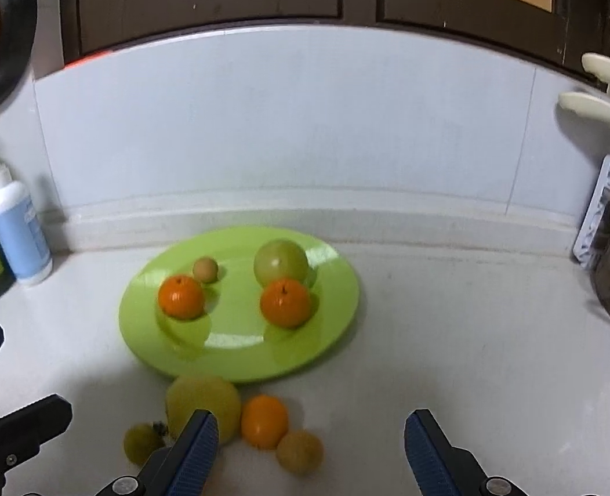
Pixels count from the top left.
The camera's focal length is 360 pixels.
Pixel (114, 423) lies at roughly 8.3 inches from the camera.
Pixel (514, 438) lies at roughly 7.7 inches from the camera.
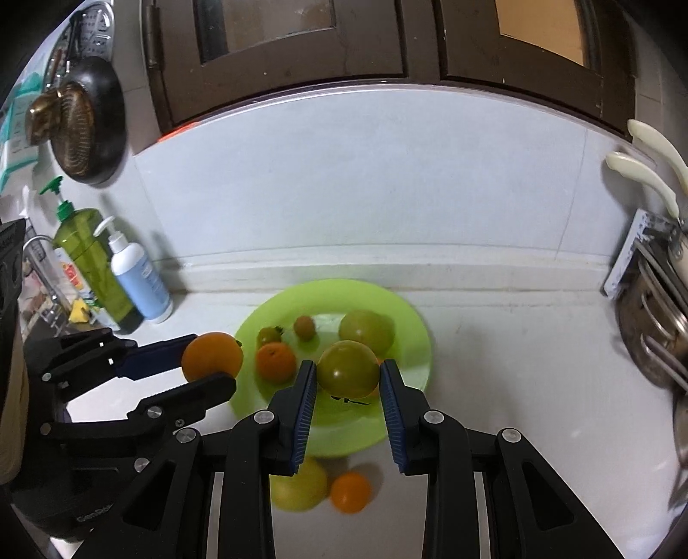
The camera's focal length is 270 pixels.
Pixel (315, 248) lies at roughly 13.1 inches from the camera.
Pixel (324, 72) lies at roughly 9.0 inches from the camera.
